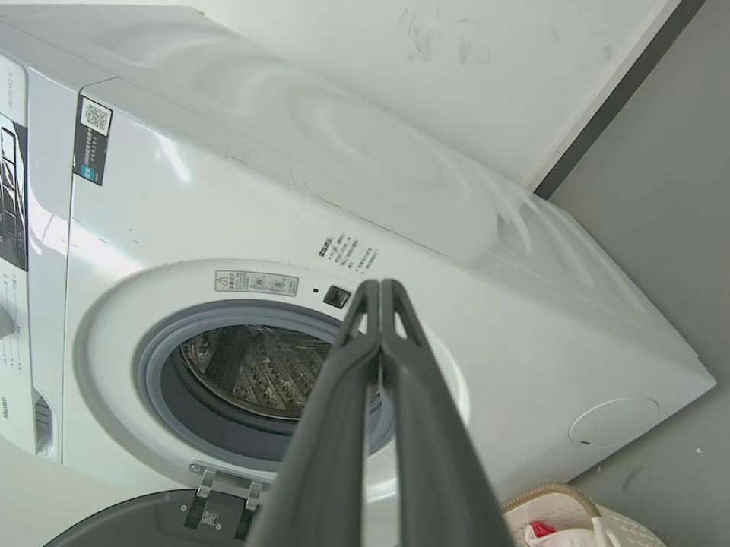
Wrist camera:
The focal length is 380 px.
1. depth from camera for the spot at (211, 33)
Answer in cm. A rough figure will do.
Around 57 centimeters
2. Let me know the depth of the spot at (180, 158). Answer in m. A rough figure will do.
Around 0.29 meters
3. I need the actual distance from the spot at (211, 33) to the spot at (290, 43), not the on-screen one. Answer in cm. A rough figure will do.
Around 25 centimeters
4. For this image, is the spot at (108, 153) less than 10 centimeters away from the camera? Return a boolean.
False
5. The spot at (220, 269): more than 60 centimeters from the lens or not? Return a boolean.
False
